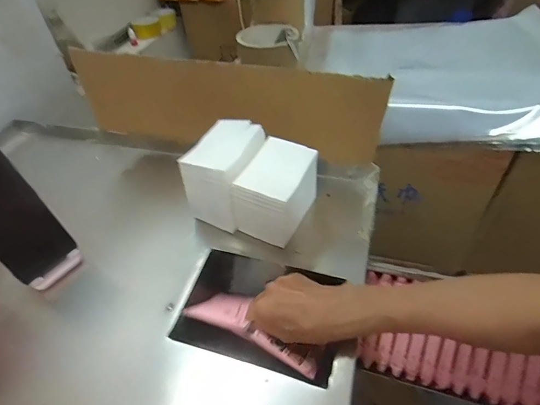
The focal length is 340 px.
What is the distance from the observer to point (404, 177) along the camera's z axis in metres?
0.623

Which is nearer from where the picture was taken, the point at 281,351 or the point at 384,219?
the point at 281,351

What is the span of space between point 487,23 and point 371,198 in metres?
0.500

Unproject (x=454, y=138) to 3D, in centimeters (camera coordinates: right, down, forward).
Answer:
(27.9, -9.7, 54.9)

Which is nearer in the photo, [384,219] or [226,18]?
[384,219]

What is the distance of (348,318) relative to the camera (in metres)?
0.332

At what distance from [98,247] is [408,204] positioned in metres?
0.584

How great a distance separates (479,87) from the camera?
531 millimetres

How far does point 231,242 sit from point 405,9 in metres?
1.168

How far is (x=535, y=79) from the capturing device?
528 millimetres

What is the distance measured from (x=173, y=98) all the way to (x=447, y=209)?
52.6 centimetres

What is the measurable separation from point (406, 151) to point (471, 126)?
93 millimetres

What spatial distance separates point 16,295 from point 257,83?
43.9 centimetres

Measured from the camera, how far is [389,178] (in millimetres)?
632

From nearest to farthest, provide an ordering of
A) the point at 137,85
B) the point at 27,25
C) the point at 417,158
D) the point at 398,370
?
1. the point at 398,370
2. the point at 137,85
3. the point at 417,158
4. the point at 27,25

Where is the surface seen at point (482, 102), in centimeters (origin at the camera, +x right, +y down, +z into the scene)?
(30.6, -14.6, 52.8)

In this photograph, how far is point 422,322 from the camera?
0.333m

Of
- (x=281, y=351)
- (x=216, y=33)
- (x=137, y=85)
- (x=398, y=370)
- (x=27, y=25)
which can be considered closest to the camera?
(x=281, y=351)

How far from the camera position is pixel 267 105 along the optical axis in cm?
49.9

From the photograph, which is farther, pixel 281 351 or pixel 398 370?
pixel 398 370

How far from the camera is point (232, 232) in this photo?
45.8 centimetres

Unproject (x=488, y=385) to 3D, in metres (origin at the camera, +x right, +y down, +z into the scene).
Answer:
(0.244, 0.205, 0.409)

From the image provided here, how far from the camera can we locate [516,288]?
0.315m
